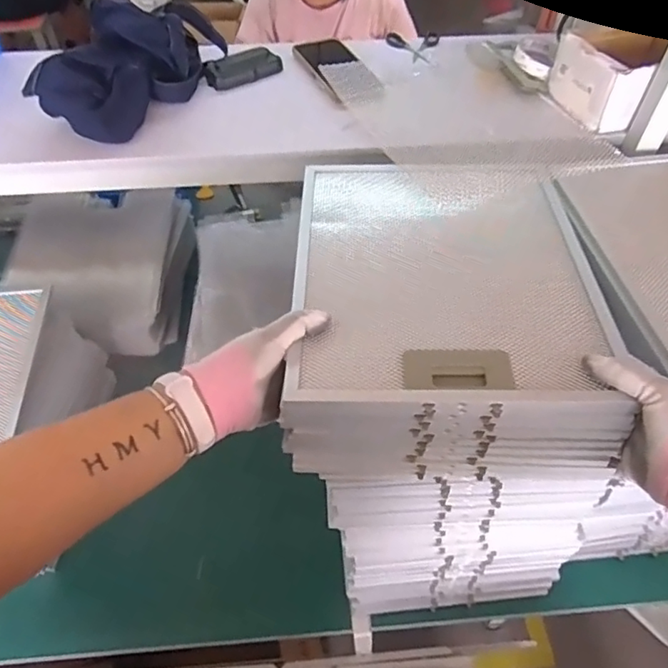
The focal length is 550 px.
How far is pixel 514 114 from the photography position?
729 millimetres

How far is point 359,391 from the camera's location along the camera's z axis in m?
0.440

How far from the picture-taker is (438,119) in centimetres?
72.0

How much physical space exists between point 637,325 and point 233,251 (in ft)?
2.374

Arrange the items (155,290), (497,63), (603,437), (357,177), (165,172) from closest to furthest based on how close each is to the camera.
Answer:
1. (603,437)
2. (357,177)
3. (165,172)
4. (497,63)
5. (155,290)

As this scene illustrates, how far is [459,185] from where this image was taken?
2.020 ft

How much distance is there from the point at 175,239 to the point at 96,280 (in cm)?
16.3

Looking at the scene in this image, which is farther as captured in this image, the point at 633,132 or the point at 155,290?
the point at 155,290

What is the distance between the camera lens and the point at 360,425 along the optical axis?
0.460 m

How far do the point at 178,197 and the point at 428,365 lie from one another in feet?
2.693

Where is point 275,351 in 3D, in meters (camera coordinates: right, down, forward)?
(-0.048, 0.014, 0.450)

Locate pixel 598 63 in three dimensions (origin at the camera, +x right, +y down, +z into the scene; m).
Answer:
(0.315, -0.322, 0.654)

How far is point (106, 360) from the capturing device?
3.132 ft

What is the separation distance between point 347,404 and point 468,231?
0.818 ft

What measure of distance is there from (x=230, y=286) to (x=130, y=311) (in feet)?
0.585

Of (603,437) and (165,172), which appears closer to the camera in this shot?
(603,437)

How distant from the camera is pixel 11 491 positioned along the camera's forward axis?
348mm

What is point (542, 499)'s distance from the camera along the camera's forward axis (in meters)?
0.569

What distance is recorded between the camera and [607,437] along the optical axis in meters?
0.453

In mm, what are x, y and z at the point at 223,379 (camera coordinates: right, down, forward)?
(-88, 36, 437)

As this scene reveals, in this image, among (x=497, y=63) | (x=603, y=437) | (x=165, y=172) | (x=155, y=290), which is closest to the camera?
(x=603, y=437)

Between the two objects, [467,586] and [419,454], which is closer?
[419,454]

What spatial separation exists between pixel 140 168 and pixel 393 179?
1.043 ft
